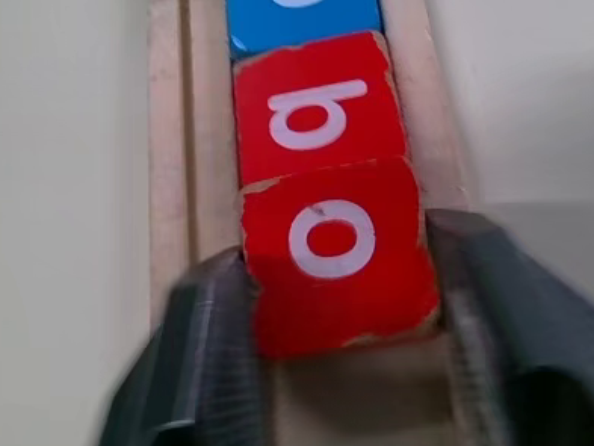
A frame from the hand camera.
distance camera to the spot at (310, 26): 0.12 metres
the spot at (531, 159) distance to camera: 0.12 metres
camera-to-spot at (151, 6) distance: 0.13 metres
